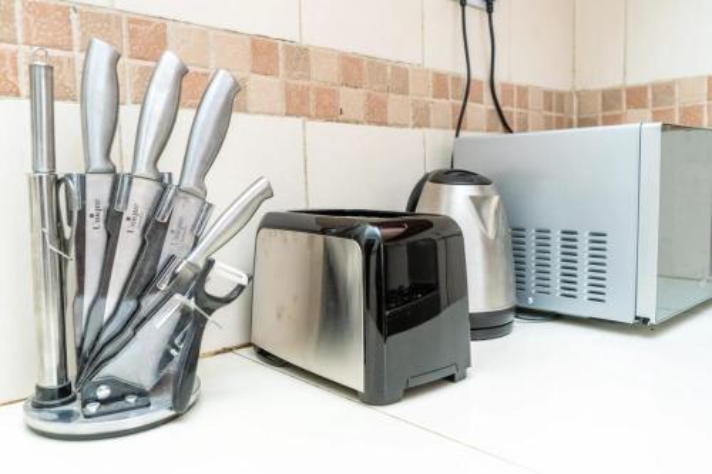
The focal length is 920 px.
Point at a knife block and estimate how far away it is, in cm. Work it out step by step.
Position in the image: (56, 345)
Edge pixels: (42, 177), (130, 433)
Size in pixels = sqrt((130 - 42)**2 + (433 - 177)**2) = 271 px
Actual size ~ 25.4 cm
Distance = focal length * actual size / size in pixels = 920 * 25.4 / 271 = 86.2 cm
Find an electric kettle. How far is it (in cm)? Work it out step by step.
Position in the image: (477, 244)
Edge pixels: (450, 170), (507, 333)
Size in pixels = sqrt((507 - 450)**2 + (333 - 170)**2) = 173 px
Actual size ~ 21.6 cm
Distance = focal length * actual size / size in pixels = 920 * 21.6 / 173 = 114.9 cm
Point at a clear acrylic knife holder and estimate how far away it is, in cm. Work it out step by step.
Position in the image: (138, 363)
Edge pixels: (44, 434), (241, 272)
Size in pixels = sqrt((241 - 44)**2 + (434 - 272)**2) = 255 px
Actual size ~ 24.2 cm
Distance = focal length * actual size / size in pixels = 920 * 24.2 / 255 = 87.3 cm
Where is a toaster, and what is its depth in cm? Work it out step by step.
Position in the image: (363, 299)
Edge pixels: (255, 268), (469, 328)
Size in pixels = sqrt((469 - 255)**2 + (328 - 268)**2) = 222 px
Actual size ~ 22.7 cm
Distance = focal length * actual size / size in pixels = 920 * 22.7 / 222 = 94.1 cm
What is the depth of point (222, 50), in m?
1.081
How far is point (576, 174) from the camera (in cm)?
117.1
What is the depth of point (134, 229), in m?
0.879
